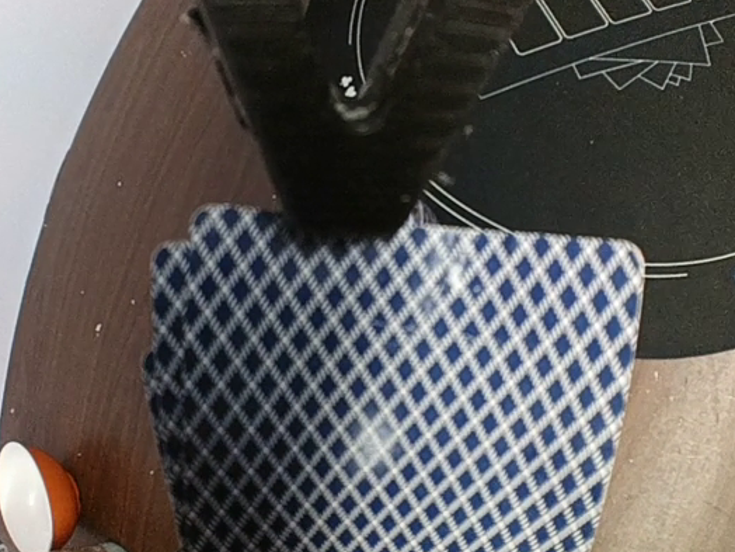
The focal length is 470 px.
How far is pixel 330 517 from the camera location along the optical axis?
6.0cm

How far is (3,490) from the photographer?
0.35 meters

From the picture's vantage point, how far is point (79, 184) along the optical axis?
0.44 m

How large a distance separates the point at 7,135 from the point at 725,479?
0.69m

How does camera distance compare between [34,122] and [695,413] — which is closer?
[695,413]

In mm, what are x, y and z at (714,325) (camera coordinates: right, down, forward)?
(188, 26, 207)

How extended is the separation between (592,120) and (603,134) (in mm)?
11

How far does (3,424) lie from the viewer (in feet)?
1.47

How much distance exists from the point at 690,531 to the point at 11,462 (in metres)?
0.56

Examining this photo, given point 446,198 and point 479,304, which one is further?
point 446,198

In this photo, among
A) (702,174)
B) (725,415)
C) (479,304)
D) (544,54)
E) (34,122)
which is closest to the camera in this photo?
(479,304)

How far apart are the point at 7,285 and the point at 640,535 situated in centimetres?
64.0

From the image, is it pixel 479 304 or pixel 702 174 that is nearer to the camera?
pixel 479 304

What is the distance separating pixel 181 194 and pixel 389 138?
1.177 ft

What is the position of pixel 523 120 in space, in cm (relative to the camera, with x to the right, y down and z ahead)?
(9.6, -9.6, 26.9)

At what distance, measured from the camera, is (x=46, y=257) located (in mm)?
446

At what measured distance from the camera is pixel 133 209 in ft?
1.29

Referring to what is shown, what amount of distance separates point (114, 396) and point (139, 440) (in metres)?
0.05

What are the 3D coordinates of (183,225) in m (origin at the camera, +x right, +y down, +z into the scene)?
(-0.150, -0.041, 0.363)

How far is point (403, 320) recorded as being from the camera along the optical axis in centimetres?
5.9

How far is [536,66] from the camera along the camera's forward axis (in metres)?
0.27

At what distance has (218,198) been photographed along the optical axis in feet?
1.16

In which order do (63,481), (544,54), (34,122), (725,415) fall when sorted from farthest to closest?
(34,122)
(63,481)
(544,54)
(725,415)
